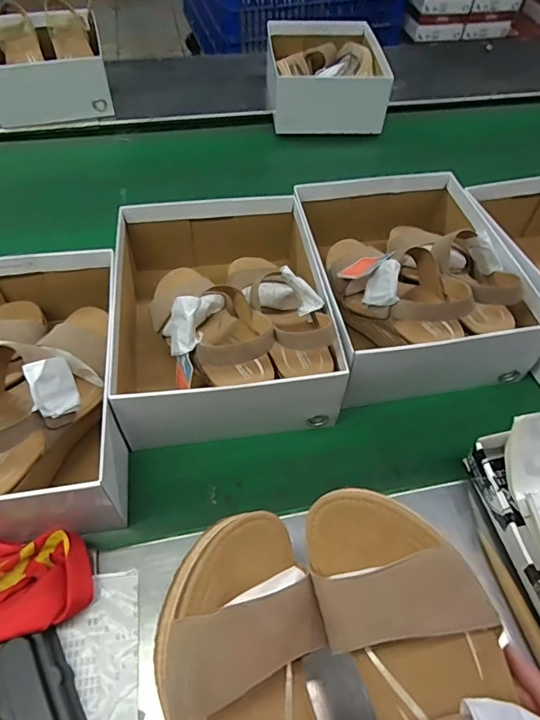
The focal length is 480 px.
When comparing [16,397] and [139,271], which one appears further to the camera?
[139,271]

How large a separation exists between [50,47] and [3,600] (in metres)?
1.051

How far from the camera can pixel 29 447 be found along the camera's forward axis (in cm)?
43.5

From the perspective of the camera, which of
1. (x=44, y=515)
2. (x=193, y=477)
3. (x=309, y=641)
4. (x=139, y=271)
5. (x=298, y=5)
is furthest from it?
(x=298, y=5)

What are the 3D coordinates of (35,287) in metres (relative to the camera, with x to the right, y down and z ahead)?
(-0.295, -0.091, 0.597)

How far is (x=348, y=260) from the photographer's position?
0.645 metres

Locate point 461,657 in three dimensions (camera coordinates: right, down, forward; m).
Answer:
(0.113, 0.175, 0.280)

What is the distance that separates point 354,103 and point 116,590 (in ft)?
2.965

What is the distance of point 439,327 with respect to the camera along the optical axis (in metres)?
0.547

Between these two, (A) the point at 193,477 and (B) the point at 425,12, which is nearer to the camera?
(A) the point at 193,477

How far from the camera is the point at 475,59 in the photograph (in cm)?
112.4

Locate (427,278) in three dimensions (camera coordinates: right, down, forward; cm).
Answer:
(18.8, -9.8, 56.8)

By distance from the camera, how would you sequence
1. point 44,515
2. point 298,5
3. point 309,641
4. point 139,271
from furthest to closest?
point 298,5
point 139,271
point 44,515
point 309,641

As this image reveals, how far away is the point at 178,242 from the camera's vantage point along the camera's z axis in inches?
26.50

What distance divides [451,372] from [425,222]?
0.273 m

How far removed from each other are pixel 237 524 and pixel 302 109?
0.865 meters

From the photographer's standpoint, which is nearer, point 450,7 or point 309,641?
point 309,641

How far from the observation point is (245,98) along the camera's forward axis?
3.541 ft

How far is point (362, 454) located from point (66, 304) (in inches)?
16.34

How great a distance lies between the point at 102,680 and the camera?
38.9 centimetres

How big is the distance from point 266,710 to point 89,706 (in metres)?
0.188

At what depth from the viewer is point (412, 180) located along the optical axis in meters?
0.692

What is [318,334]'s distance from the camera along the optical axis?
47.5 cm
